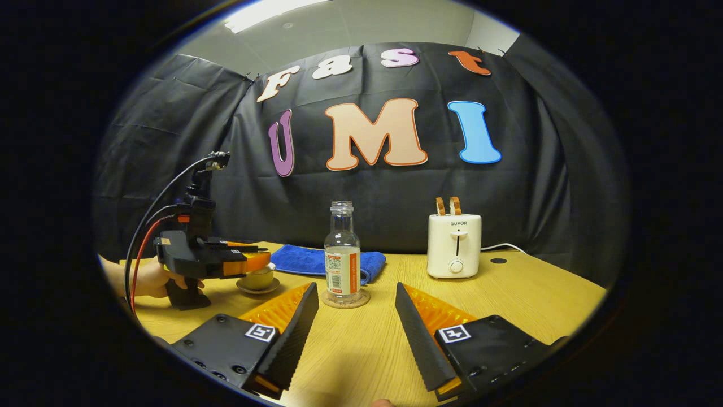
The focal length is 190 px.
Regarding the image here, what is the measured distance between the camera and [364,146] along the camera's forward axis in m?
0.603

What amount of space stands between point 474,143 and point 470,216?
349mm

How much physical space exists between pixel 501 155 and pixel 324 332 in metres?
0.729

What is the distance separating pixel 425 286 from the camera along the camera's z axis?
339 millimetres

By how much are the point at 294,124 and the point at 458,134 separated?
686 mm

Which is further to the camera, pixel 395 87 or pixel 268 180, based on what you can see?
pixel 268 180

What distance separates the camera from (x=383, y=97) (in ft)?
1.926

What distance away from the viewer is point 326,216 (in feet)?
2.232

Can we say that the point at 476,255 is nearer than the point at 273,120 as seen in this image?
Yes

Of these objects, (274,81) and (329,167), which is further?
(274,81)

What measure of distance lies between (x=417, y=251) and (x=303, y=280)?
0.410 m

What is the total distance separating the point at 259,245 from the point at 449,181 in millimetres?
830

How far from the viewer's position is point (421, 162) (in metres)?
0.559

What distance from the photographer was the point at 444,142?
0.534 meters

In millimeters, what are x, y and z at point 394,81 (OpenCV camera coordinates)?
(134, -601, 574)

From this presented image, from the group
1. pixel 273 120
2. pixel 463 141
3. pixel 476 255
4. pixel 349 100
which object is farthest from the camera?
pixel 273 120

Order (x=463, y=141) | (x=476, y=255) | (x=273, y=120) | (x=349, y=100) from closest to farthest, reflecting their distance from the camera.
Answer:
(x=476, y=255), (x=463, y=141), (x=349, y=100), (x=273, y=120)

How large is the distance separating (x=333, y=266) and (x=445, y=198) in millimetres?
443

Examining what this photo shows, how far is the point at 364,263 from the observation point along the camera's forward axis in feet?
1.430

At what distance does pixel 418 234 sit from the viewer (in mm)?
593

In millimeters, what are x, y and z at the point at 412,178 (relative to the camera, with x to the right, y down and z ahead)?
(165, -109, 573)

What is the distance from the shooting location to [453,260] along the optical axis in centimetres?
34.1

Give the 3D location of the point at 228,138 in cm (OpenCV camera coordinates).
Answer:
(-83.1, -48.5, 80.2)
